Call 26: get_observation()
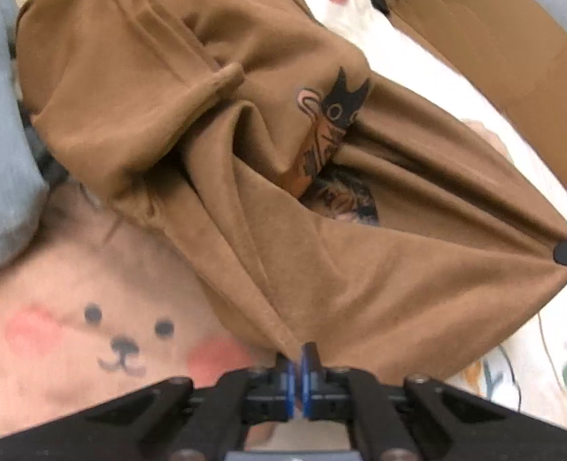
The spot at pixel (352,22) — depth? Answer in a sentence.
Its depth is about 44.7 cm.

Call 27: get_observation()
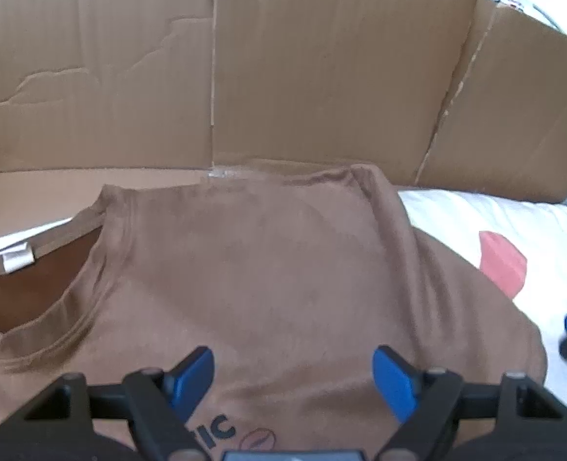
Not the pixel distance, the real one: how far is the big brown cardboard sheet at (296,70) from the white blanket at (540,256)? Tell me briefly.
Somewhere around 26.7 cm.

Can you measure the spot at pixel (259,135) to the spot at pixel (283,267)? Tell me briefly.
Estimated: 13.8 cm.

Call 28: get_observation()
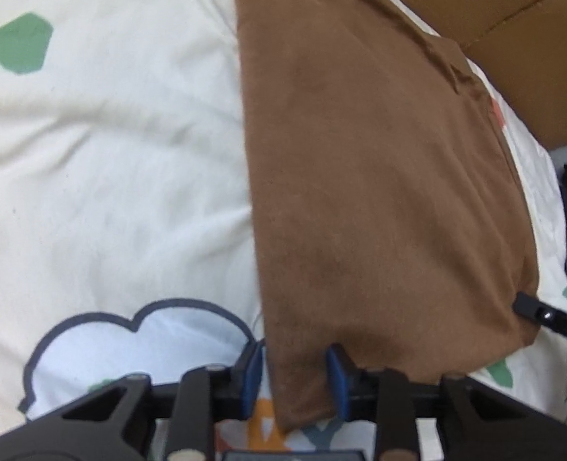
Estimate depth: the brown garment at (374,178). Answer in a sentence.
The depth is 19.8 cm.

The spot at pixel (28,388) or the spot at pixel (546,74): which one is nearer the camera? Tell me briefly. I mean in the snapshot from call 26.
The spot at pixel (28,388), I think.

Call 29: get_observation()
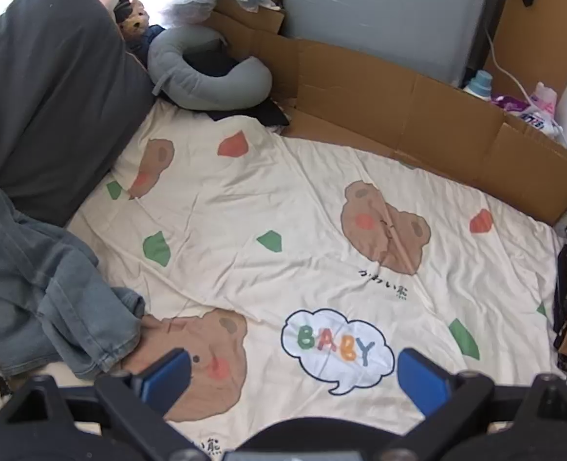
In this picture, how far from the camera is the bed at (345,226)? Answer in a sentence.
I'd estimate 68.1 cm.

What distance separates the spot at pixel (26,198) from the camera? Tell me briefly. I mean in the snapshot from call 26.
Around 17.0 cm.

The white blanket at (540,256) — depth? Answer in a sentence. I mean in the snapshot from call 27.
The white blanket at (540,256) sits about 26.6 cm away.

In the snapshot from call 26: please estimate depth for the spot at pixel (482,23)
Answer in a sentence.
The depth is 50.9 cm.

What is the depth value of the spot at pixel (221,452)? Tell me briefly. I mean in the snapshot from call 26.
Around 6.2 cm.

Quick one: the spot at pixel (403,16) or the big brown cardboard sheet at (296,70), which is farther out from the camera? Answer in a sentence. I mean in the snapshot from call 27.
The big brown cardboard sheet at (296,70) is farther.

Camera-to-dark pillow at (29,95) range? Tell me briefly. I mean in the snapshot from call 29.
Estimated at 50.2 cm.

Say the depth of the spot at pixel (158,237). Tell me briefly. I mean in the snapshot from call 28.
14.6 cm, roughly.

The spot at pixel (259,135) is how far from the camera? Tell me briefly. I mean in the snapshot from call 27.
Looks like 31.4 cm.

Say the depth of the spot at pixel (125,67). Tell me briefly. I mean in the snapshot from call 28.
Close to 16.1 cm.

